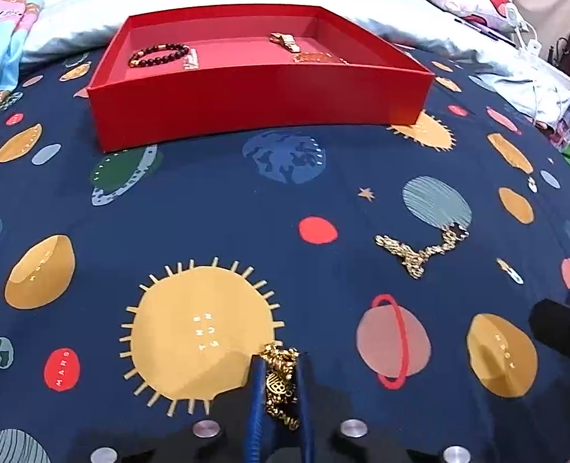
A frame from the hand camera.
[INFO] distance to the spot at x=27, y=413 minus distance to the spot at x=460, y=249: -84 mm
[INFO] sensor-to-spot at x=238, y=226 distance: 169 mm
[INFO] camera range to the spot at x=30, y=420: 91 mm
